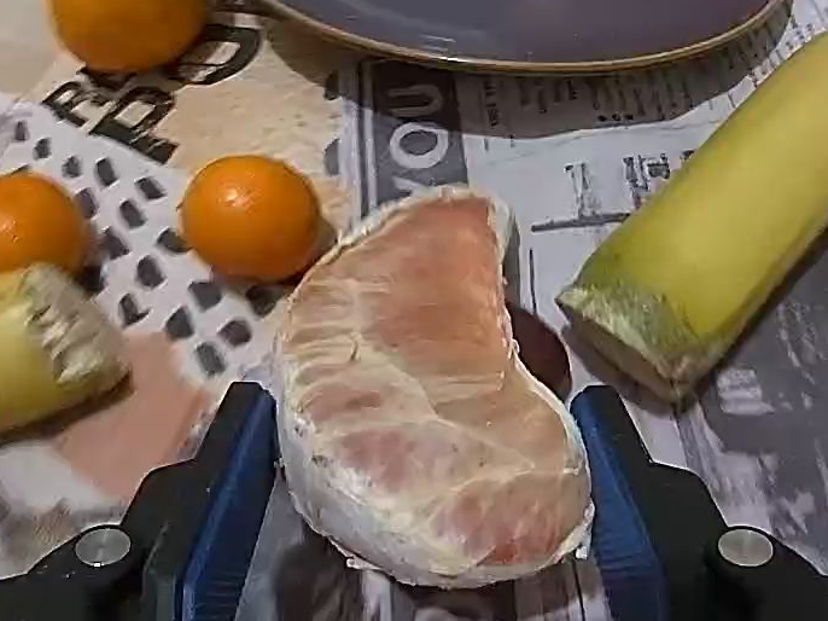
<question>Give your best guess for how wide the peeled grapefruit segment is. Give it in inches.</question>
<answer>The real-world width of the peeled grapefruit segment is close to 1.6 inches.</answer>
